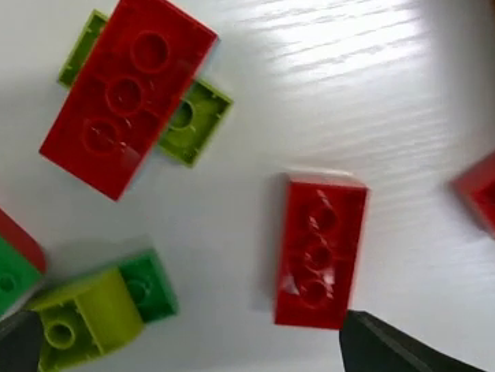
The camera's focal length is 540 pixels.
Query: Which sideways direction should the gripper take to line up with the yellow-green brick @ column 90, row 319?
Result: left
Query: In this photo, which way must the yellow-green brick @ column 90, row 319 travel vertically to reach the red lego @ column 152, row 47: up or down?
Result: up
Query: are my fingertips left of the red lego @ column 152, row 47? Reply YES or NO.
Result: NO
